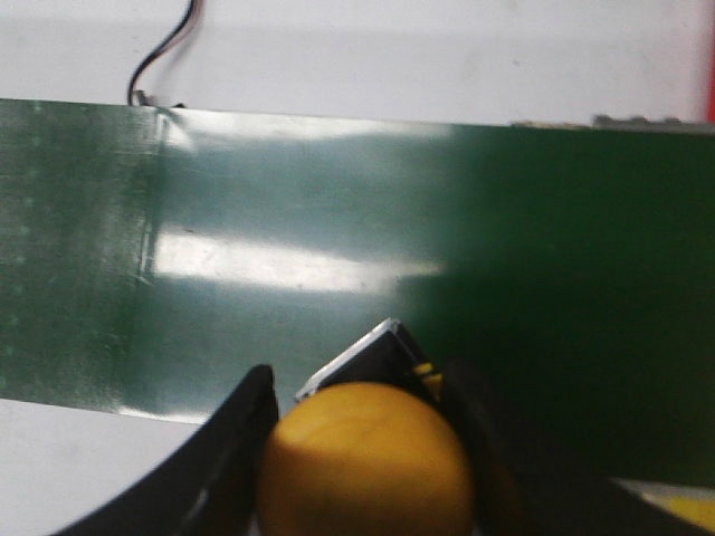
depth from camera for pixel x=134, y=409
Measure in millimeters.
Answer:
258
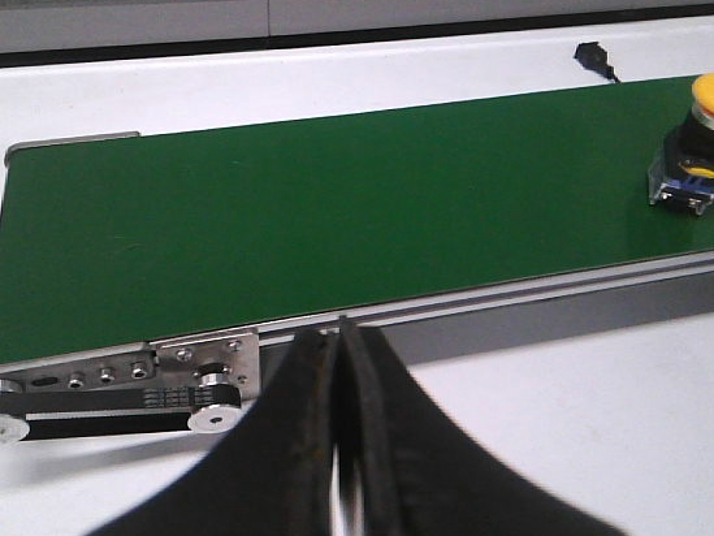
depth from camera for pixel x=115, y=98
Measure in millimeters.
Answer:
512
